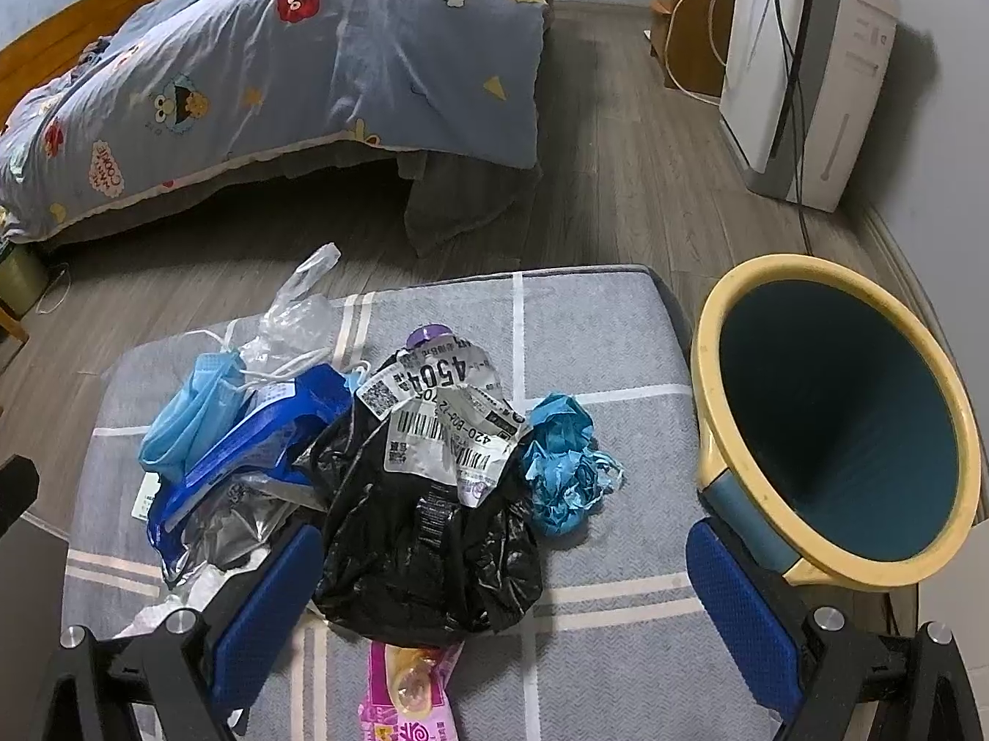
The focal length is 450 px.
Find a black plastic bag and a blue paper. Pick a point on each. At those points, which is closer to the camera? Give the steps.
Black plastic bag: at (418, 569), depth ~ 18.2 cm
Blue paper: at (569, 473), depth ~ 22.4 cm
Compare the depths: 18.2 < 22.4
Closer: black plastic bag
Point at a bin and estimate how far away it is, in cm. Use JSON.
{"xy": [842, 460], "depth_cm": 37.4}
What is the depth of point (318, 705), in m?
0.19
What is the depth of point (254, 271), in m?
0.74
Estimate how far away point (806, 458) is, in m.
0.42
